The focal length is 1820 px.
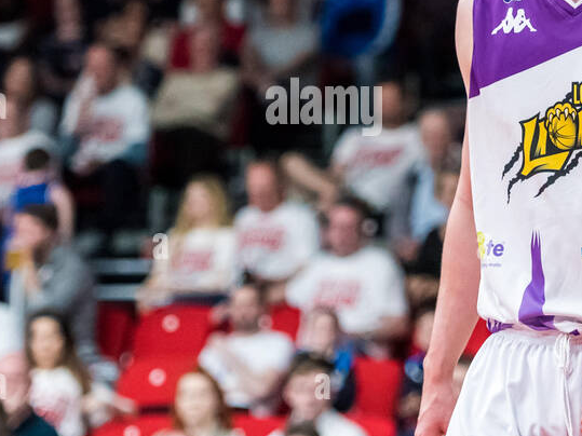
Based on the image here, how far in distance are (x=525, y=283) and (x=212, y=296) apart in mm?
4654

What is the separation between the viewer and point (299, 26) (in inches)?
355

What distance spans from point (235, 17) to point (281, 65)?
0.46 meters

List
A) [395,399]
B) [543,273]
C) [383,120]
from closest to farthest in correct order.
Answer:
[543,273]
[395,399]
[383,120]

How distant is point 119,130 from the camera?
334 inches

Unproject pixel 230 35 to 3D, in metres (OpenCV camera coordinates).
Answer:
(-0.30, -0.91, 9.04)

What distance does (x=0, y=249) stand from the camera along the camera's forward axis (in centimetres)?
784

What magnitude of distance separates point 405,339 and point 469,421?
13.1ft

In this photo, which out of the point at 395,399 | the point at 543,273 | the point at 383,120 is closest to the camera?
the point at 543,273

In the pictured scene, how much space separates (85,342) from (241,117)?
178cm

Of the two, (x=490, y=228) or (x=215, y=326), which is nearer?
(x=490, y=228)

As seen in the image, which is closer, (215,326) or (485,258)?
(485,258)

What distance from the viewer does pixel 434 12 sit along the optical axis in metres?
9.02

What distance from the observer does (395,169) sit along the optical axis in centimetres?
774

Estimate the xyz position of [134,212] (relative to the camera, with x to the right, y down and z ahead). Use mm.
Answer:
(-730, -28, 8534)

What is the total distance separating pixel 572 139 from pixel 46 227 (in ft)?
15.6

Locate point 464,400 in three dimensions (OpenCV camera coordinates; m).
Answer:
(0.29, 0.30, 3.02)

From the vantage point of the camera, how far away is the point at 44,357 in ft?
22.6

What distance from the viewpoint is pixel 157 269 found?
307 inches

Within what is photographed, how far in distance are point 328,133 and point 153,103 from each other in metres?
0.96

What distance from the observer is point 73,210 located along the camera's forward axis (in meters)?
8.48

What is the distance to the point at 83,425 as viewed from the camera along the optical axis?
6857mm
